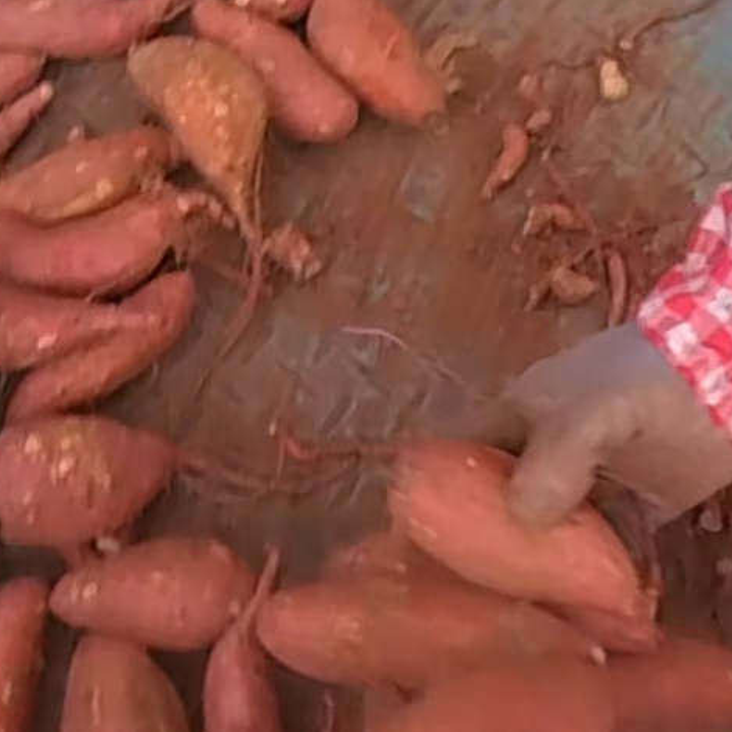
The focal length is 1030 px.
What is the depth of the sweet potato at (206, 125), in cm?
55.2
